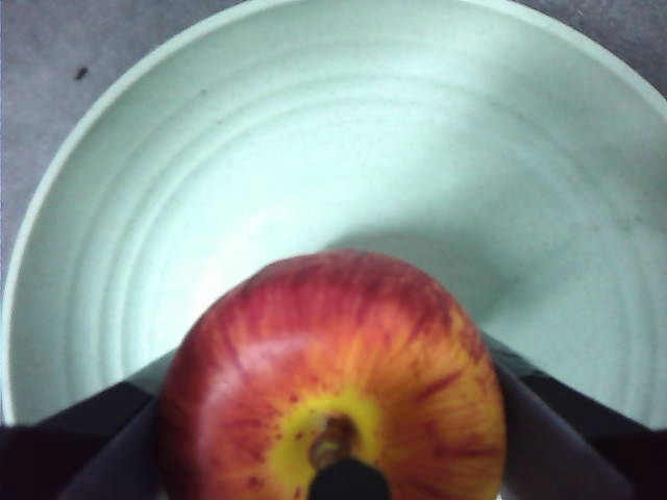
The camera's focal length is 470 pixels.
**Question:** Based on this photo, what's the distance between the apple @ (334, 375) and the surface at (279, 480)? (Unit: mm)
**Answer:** 19 millimeters

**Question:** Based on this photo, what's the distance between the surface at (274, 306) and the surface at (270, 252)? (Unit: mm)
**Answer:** 66 millimeters

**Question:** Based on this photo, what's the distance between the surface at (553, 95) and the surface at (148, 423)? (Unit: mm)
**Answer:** 121 millimeters

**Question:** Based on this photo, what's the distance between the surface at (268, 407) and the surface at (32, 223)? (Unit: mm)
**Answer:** 89 millimeters

